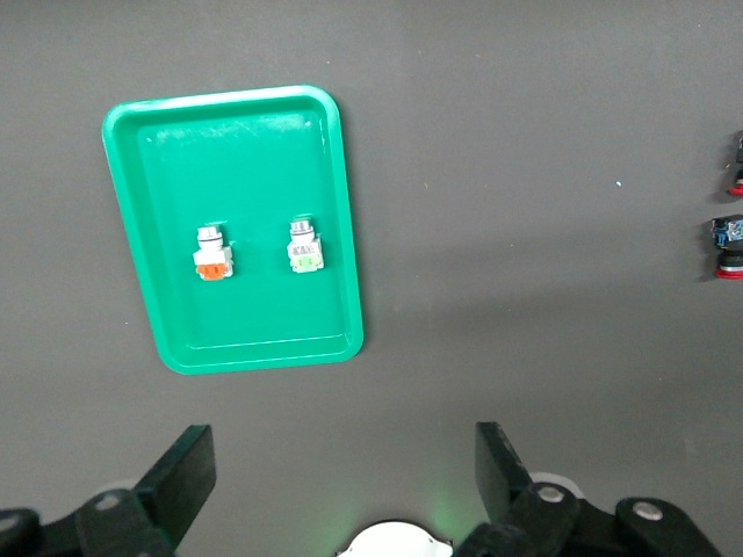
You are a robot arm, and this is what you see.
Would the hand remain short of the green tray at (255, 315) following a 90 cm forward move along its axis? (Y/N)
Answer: N.
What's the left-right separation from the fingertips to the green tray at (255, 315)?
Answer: Should be 14.6 cm to the left.
